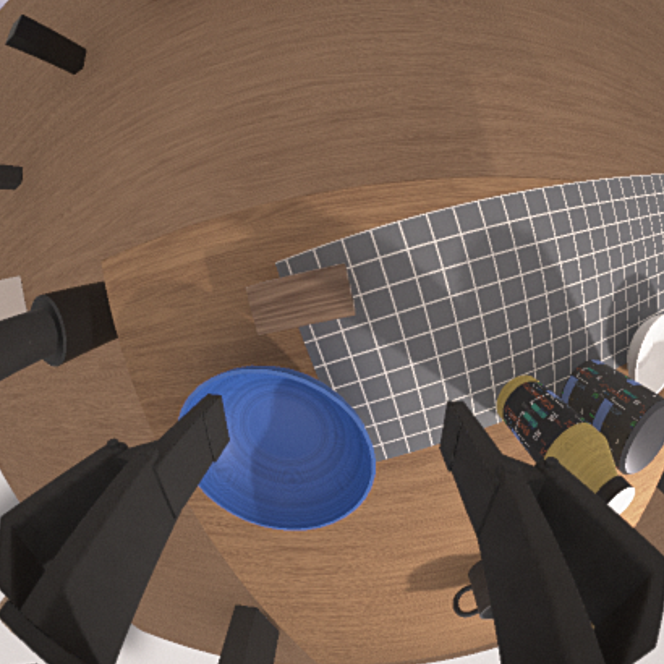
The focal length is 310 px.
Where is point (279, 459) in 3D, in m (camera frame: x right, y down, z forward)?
(-0.053, 0.125, 0.282)

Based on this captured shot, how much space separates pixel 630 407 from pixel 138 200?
141.7cm

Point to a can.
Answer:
(621, 413)

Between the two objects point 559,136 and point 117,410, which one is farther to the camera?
point 117,410

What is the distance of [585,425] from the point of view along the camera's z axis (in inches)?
6.08

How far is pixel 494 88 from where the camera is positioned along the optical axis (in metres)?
0.765

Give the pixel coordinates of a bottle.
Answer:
(562, 438)

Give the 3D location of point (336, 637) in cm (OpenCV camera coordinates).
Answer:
(-0.1, 65.1, 42.0)

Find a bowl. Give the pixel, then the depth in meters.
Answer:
(287, 449), 0.279 meters

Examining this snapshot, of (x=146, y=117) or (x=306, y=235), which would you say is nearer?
(x=306, y=235)

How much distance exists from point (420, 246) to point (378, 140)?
2.828 feet

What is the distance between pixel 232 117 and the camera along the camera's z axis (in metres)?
0.873

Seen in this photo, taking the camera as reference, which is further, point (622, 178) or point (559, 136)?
point (559, 136)

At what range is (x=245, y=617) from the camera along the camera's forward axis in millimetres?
1537

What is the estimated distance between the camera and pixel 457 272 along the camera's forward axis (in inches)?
9.08

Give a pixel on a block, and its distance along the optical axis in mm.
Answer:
(302, 298), 217 mm

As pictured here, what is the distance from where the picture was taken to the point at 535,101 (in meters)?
0.755

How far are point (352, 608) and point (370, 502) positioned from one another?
0.295 metres

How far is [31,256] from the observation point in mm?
1057

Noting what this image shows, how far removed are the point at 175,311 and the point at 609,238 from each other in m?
0.429

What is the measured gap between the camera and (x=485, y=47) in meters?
0.713
